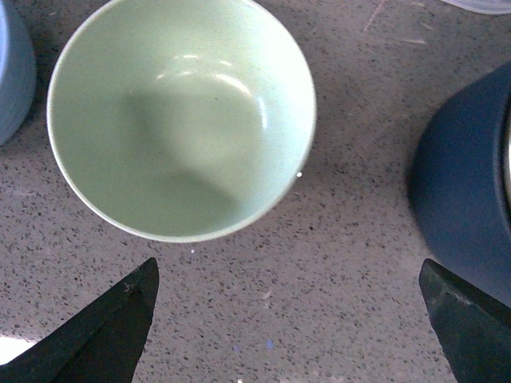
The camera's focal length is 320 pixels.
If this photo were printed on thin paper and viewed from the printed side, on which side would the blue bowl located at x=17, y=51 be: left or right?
left
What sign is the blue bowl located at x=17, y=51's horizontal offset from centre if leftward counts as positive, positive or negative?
positive
